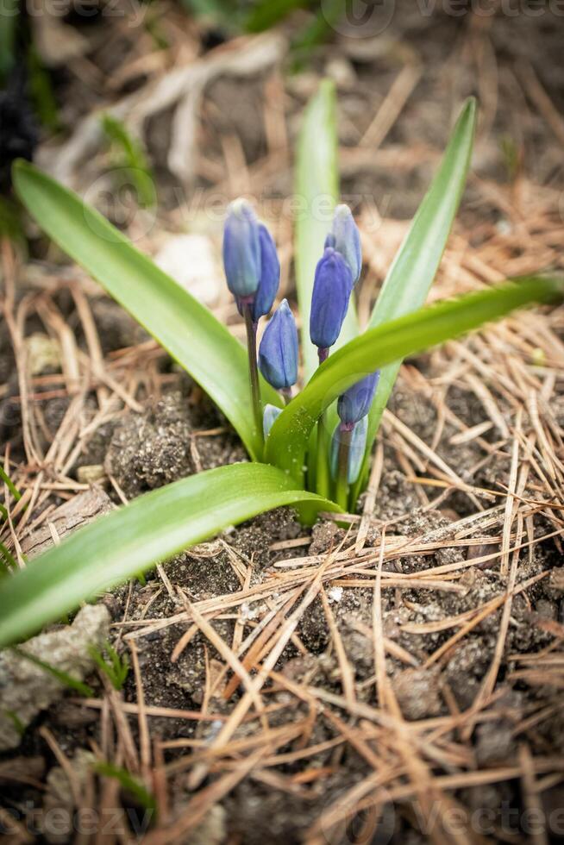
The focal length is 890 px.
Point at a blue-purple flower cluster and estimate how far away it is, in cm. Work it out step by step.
Position in the image: (324, 313)
Edge pixels: (241, 199), (358, 473)
Apparent size = sqrt((358 - 241)**2 + (473 - 199)**2) = 298 px
Physical size ~ 5.8 cm
Depth = focal length * physical size / apparent size = 890 * 5.8 / 298 = 17.3 cm
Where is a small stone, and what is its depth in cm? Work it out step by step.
Position in the image: (192, 266)
Edge pixels: (169, 238), (217, 297)
Apparent size = sqrt((217 - 169)**2 + (297 - 238)**2) = 76 px
Physical size ~ 2.1 cm
Depth = focal length * physical size / apparent size = 890 * 2.1 / 76 = 24.6 cm
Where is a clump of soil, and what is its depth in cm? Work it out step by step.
Position in the image: (166, 446)
Edge pixels: (106, 460), (234, 437)
Apparent size = sqrt((234 - 106)**2 + (460 - 437)**2) = 130 px
Physical size ~ 2.9 cm
Depth = focal length * physical size / apparent size = 890 * 2.9 / 130 = 19.9 cm
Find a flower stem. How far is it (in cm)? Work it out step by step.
Position in the image: (253, 366)
Edge pixels: (247, 303), (260, 440)
Apparent size = sqrt((260 - 247)**2 + (440 - 303)**2) = 138 px
Physical size ~ 2.8 cm
Depth = focal length * physical size / apparent size = 890 * 2.8 / 138 = 18.1 cm
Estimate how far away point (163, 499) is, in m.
0.163
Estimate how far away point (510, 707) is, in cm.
16.1
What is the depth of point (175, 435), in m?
0.199
